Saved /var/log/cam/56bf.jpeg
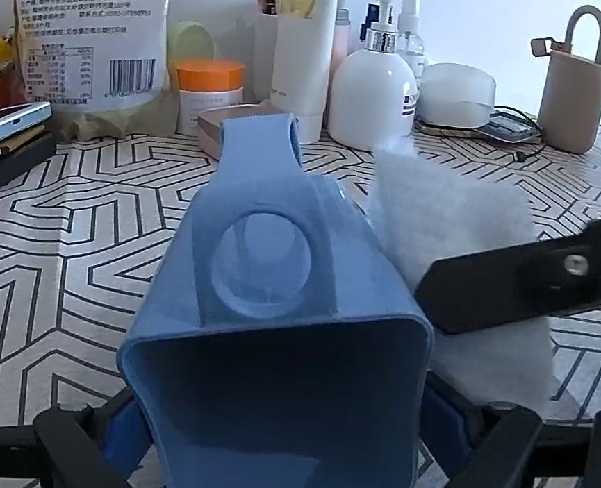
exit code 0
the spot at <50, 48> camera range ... 36.4 cm.
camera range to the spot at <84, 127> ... 39.3 cm.
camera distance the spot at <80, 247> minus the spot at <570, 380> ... 5.7 cm.
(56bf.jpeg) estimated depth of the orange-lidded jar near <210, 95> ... 41.9 cm.
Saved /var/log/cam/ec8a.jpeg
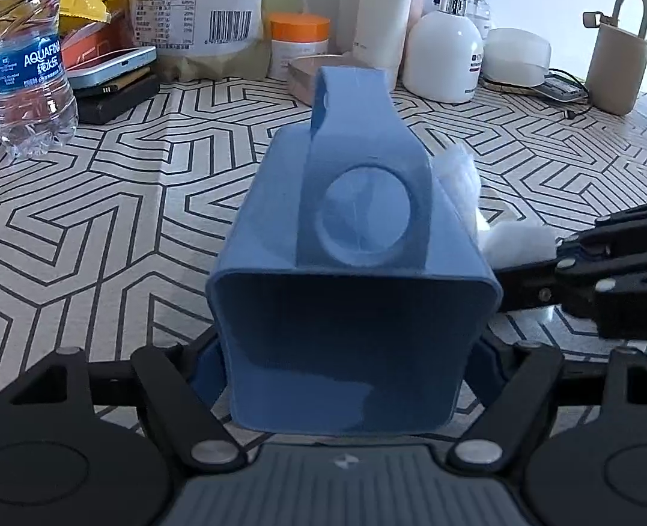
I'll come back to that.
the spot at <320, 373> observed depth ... 12.9 cm.
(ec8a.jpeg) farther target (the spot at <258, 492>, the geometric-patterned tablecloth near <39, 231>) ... The geometric-patterned tablecloth near <39, 231>.
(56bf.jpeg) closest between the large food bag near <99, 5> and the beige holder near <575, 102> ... The large food bag.
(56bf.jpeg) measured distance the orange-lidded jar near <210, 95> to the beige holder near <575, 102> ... 38.8 cm.
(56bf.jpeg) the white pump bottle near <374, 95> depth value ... 42.0 cm.
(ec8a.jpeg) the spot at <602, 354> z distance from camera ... 17.5 cm.
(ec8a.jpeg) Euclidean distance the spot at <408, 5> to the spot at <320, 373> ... 35.2 cm.
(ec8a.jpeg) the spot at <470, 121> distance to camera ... 37.0 cm.
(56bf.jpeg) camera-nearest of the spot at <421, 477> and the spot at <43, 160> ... The spot at <421, 477>.
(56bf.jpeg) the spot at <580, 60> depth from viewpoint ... 48.2 cm.
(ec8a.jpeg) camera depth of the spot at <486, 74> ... 44.6 cm.
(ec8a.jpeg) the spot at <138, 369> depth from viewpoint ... 8.9 cm.
